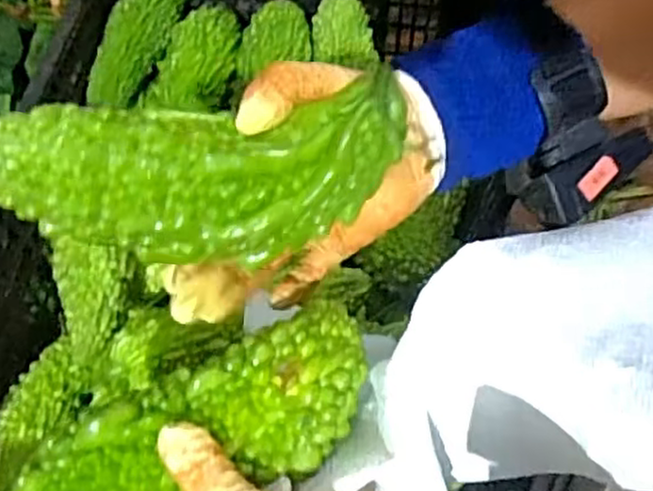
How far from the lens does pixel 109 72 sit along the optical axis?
64.9 centimetres

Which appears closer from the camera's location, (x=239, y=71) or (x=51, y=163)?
(x=51, y=163)

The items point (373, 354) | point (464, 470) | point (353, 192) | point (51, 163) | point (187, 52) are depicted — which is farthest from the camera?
point (187, 52)

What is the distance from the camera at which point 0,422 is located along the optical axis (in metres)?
0.555

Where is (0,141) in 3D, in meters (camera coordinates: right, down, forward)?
(-0.126, -0.040, 0.279)

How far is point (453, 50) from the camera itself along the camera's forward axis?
359mm

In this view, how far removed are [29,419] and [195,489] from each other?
1.101 ft

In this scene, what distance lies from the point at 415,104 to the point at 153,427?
18.8cm

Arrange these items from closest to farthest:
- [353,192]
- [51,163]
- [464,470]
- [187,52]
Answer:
1. [51,163]
2. [353,192]
3. [464,470]
4. [187,52]

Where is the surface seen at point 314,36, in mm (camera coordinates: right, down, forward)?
(-12, -202, 689)

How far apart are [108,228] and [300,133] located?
89 millimetres

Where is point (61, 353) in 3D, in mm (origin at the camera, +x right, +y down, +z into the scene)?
(-214, 88, 587)

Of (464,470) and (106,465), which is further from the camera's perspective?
(464,470)

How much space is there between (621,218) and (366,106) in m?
0.160

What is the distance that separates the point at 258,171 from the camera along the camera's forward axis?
298 millimetres

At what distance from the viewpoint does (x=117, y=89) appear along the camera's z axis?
2.136ft

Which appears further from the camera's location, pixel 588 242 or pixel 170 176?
pixel 588 242

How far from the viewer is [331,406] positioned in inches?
12.13

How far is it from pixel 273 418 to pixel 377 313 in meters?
0.324

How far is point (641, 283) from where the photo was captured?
1.080 feet

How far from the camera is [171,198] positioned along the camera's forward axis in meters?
0.289

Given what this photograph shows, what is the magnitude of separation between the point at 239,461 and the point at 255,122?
0.140 metres

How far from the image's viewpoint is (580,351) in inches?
11.99
